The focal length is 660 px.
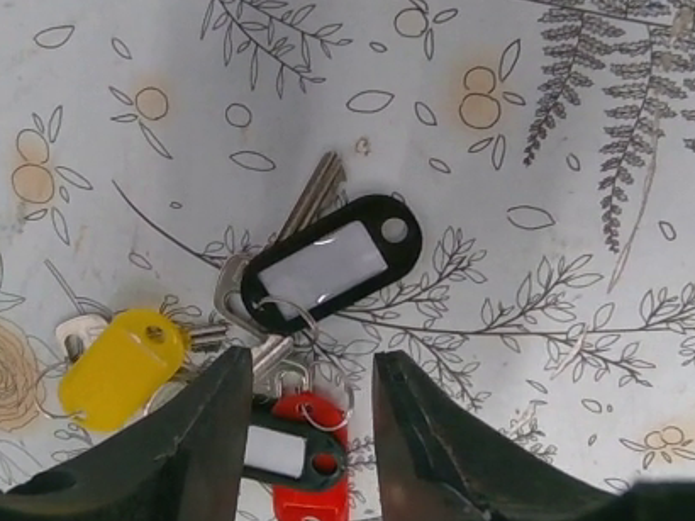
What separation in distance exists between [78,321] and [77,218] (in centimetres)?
3.0

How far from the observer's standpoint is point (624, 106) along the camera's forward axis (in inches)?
5.58

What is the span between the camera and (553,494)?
0.233ft

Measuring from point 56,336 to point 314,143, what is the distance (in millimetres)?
95

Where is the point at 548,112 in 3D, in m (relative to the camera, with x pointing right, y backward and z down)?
(0.043, -0.145, -0.032)

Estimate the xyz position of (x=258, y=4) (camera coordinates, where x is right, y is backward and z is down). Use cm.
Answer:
(-2.0, -14.9, -5.7)

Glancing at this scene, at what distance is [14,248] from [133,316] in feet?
0.133

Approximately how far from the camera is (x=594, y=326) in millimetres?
157

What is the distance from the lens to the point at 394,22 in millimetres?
145

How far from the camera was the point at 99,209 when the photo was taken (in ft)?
0.563

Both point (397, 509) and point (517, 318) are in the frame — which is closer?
point (397, 509)

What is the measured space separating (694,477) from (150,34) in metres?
0.171

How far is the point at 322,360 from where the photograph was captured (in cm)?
17.2

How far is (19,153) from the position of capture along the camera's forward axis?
171mm

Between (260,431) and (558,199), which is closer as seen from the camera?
(558,199)

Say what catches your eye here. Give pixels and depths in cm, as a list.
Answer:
- black tag (336, 263): 16.0 cm
- red tag (312, 513): 18.5 cm

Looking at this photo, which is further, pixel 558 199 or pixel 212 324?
pixel 212 324

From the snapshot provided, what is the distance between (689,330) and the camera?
0.502 ft
